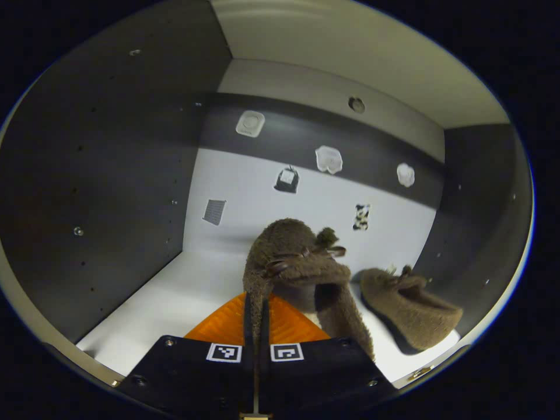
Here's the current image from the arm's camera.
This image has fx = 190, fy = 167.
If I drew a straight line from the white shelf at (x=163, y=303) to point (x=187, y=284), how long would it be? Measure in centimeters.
That's roughly 5.4 centimeters.
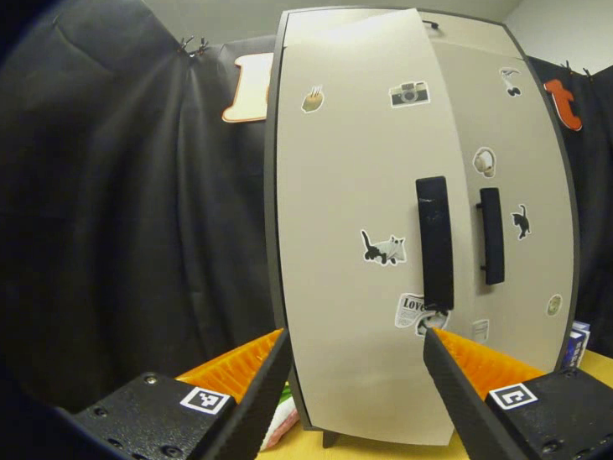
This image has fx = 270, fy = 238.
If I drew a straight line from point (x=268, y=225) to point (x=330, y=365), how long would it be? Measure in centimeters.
That's roughly 24.0 centimeters.
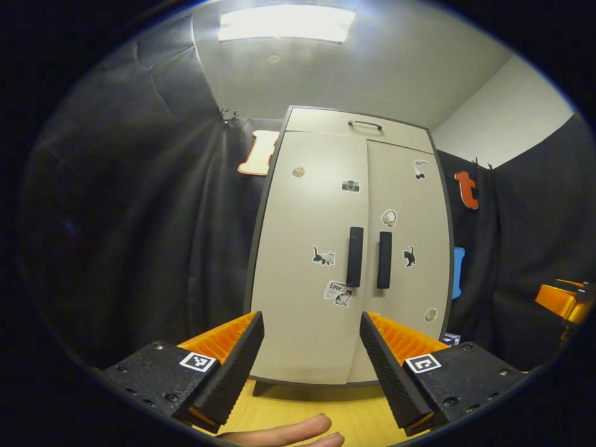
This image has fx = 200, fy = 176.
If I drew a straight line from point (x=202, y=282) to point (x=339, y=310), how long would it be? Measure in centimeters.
That's roughly 61.6 centimeters.
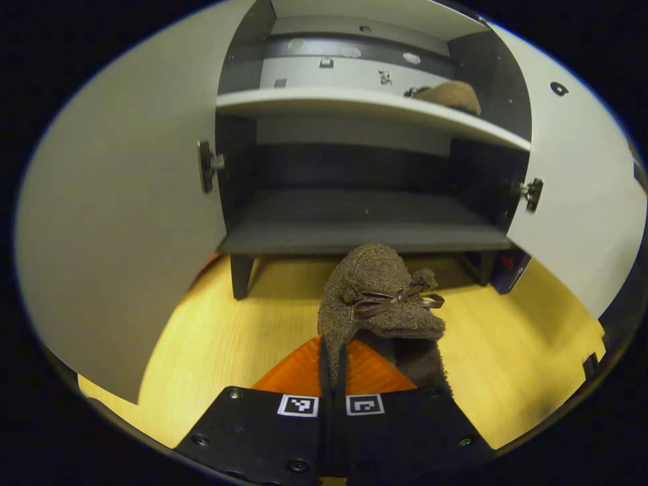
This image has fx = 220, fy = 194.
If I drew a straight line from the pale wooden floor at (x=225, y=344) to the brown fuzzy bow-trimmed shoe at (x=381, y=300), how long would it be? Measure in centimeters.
That's roughly 23.3 centimeters.
